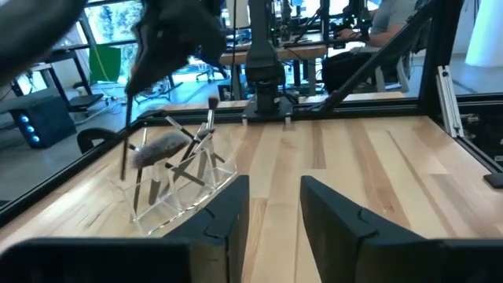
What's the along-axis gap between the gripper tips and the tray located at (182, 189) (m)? 0.254 m
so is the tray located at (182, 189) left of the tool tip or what yes
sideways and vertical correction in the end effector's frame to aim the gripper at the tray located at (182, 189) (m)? 0.122 m left and 0.146 m down
